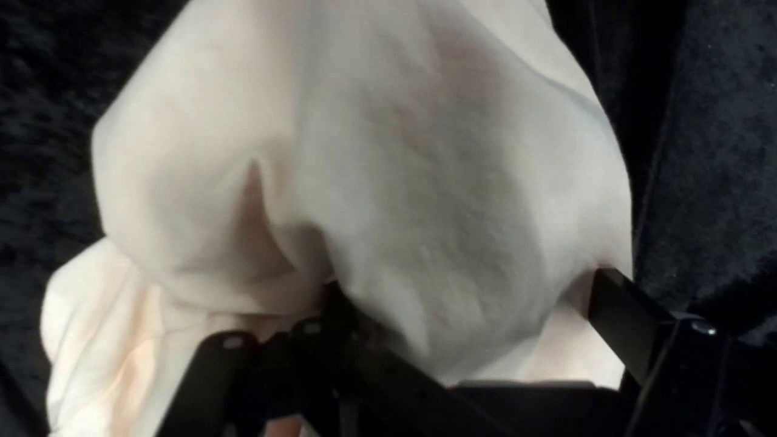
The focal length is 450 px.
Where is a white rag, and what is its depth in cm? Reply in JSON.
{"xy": [362, 141], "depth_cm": 12.9}
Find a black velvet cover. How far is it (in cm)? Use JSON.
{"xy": [678, 56], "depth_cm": 18.4}
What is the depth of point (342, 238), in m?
0.126
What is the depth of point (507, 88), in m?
0.131
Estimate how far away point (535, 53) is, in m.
0.138
